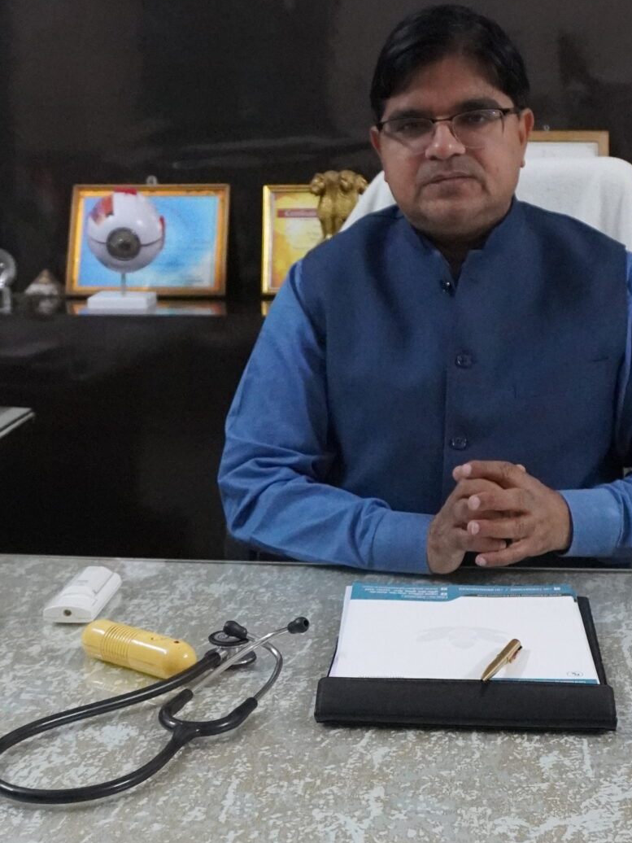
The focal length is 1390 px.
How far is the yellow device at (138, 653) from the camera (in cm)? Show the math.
Edges: (82, 634), (192, 666)
Real span ≈ 9.3 cm
Apparent span = √((192 − 82)² + (666 − 634)²) = 115 px
Distance from the camera = focal length × real span / apparent span = 1390 × 9.3 / 115 = 112.4 cm
